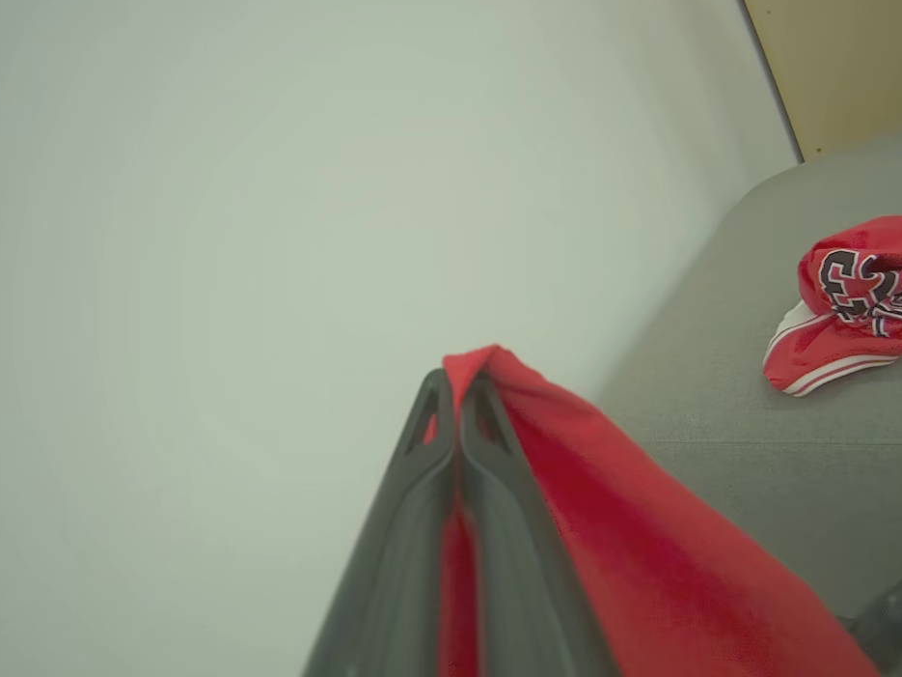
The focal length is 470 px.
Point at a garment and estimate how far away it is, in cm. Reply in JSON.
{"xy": [886, 272], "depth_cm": 40.2}
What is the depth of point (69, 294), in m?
0.402
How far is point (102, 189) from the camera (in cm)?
42.4
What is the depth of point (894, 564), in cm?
40.4
